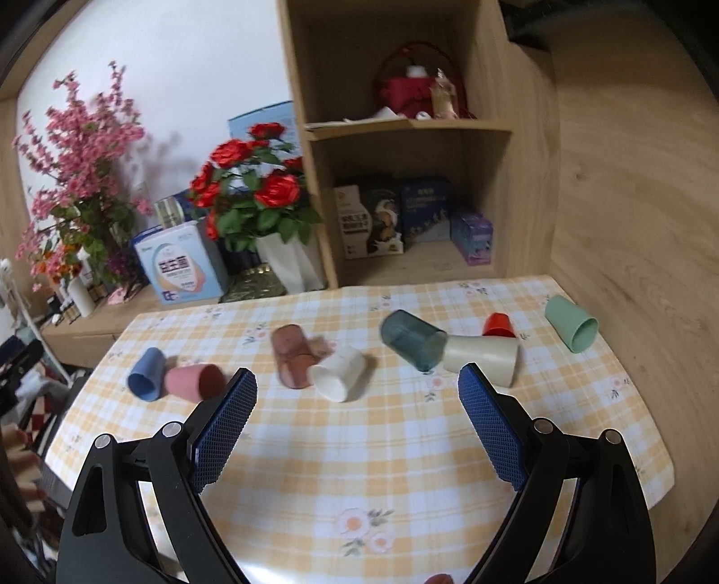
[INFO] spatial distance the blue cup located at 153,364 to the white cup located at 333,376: 0.37 m
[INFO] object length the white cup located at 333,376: 0.09 m
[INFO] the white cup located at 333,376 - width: 0.06 m
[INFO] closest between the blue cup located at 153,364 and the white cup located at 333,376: The white cup
